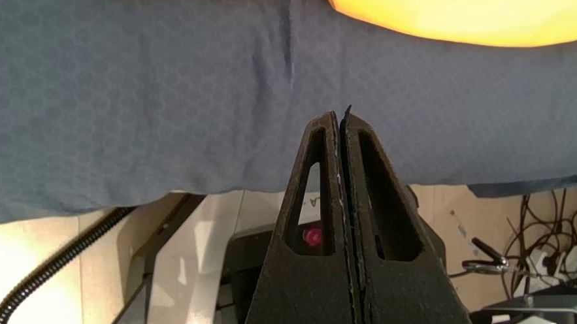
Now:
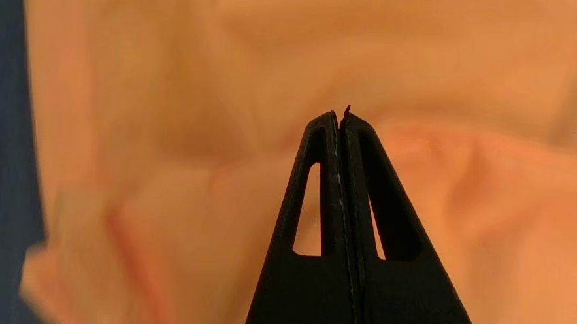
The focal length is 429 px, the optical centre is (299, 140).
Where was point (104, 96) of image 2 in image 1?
out of view
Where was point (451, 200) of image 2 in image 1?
out of view
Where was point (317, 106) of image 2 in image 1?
out of view
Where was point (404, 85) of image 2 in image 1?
out of view
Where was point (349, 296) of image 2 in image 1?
on the gripper
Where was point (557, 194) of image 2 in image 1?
out of view
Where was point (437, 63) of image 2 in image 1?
out of view
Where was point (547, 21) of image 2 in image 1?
out of view
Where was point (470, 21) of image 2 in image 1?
out of view
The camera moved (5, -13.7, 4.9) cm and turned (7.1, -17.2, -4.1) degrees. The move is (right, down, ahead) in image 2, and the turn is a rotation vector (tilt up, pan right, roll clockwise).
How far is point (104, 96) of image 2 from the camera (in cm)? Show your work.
Match in image 1: out of view, so can't triangulate
Depth by eye ≈ 14.7 cm
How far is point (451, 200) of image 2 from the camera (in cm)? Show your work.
Match in image 1: out of view, so can't triangulate
Depth by eye ≈ 16.1 cm
